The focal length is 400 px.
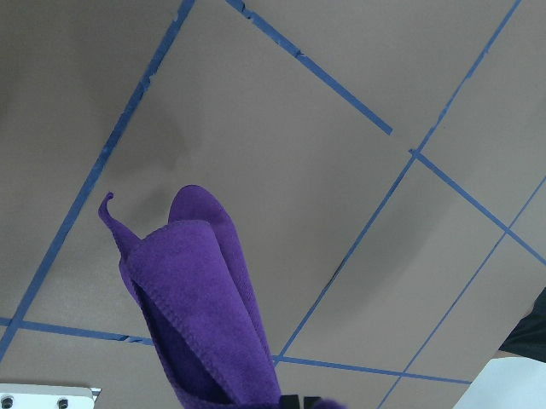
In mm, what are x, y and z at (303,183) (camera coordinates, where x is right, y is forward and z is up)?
(39, 523, 31)

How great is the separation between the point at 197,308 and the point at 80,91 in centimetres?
24.7

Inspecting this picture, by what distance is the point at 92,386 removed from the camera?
1.637 feet

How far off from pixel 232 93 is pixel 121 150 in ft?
0.420

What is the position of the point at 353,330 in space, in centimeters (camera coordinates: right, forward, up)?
(14.8, 73.2, -22.8)

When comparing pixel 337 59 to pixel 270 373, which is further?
pixel 337 59

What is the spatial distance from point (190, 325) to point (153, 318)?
0.024 metres

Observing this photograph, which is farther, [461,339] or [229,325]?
[461,339]

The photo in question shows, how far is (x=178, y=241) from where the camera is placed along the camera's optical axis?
237 mm

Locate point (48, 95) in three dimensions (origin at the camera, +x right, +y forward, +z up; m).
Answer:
(-0.195, 0.342, 0.096)

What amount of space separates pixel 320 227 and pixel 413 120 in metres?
0.203

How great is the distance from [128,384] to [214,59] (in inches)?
16.86

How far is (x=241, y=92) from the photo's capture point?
16.73 inches

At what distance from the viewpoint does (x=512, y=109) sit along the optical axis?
0.673 meters

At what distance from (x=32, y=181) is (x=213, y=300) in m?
0.247

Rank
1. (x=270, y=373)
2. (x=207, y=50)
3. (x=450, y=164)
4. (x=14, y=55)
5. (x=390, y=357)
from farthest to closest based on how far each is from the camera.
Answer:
(x=390, y=357) > (x=450, y=164) > (x=207, y=50) > (x=14, y=55) > (x=270, y=373)

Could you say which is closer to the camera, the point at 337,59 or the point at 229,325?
the point at 229,325

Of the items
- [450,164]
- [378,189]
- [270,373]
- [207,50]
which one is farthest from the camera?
[450,164]

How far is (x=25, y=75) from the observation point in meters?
0.328

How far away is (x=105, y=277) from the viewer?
0.444 meters

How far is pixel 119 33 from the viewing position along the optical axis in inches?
13.67

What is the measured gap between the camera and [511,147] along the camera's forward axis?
72.2cm

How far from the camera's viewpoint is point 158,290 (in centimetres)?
21.2
